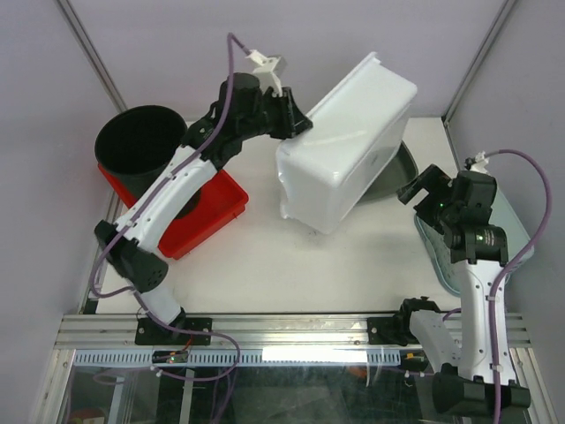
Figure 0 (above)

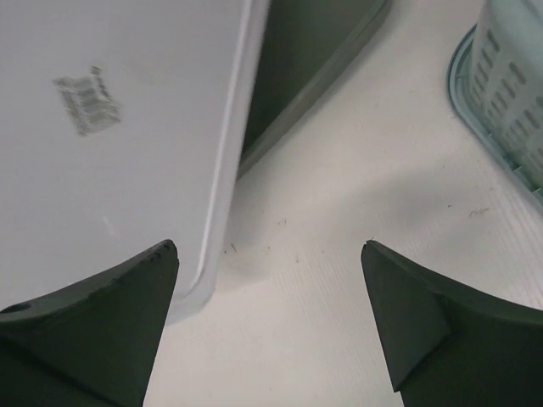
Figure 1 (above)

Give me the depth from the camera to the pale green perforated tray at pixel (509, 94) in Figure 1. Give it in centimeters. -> Roughly 19.2 centimeters.
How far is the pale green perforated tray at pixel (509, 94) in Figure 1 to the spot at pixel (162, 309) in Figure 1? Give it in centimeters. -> My estimate is 22.0 centimeters.
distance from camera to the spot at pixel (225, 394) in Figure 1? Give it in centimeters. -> Its depth is about 47.5 centimeters.
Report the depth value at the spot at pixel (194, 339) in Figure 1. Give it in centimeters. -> About 50.2 centimeters.
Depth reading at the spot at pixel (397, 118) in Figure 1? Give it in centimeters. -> The depth is 33.8 centimeters.
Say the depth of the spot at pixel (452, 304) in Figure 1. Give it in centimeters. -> It's roughly 7.7 centimeters from the lens.
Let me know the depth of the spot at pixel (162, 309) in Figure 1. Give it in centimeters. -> Roughly 12.7 centimeters from the viewpoint.
